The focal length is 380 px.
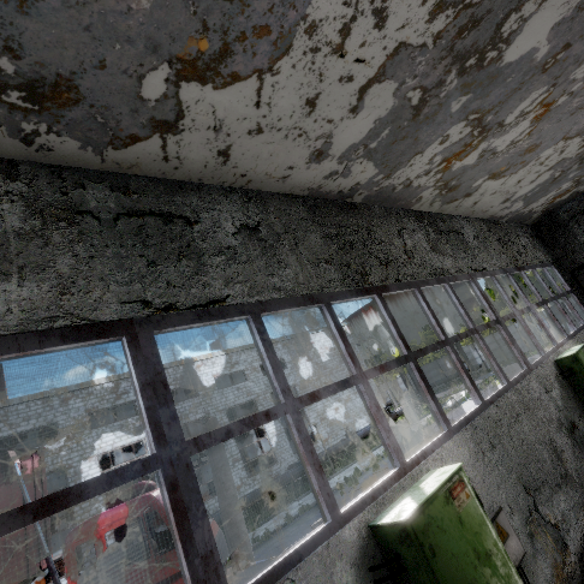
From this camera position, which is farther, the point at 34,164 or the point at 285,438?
the point at 285,438

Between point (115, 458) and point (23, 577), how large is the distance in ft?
117

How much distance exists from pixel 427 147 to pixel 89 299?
5832mm

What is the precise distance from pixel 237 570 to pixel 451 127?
31.6ft

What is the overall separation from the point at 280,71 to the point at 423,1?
1.66 metres

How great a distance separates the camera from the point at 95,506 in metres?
22.5

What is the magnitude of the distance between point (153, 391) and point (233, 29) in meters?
3.30

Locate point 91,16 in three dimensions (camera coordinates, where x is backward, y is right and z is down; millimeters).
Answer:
(-2844, -1514, -2095)

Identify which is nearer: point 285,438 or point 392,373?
point 285,438

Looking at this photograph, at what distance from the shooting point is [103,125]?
12.3ft

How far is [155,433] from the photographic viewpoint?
3.30 meters

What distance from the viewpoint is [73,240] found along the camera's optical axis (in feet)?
12.0

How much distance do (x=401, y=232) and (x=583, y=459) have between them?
18.7 ft

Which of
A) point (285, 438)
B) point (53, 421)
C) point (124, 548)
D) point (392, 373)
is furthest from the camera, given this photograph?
point (392, 373)

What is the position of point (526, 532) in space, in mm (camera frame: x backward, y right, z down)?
(-5456, 3273, 3336)

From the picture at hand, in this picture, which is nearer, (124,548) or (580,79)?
(580,79)

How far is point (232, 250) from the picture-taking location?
15.8 ft

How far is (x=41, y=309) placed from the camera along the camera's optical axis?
3.21 meters

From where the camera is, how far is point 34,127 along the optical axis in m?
3.49

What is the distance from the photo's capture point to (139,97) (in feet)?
11.9

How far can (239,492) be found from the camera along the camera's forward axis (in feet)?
90.3

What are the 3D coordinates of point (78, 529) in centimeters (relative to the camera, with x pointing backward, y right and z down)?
(-762, -403, 447)

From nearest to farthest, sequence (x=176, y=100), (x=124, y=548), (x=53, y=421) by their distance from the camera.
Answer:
(x=176, y=100) < (x=124, y=548) < (x=53, y=421)
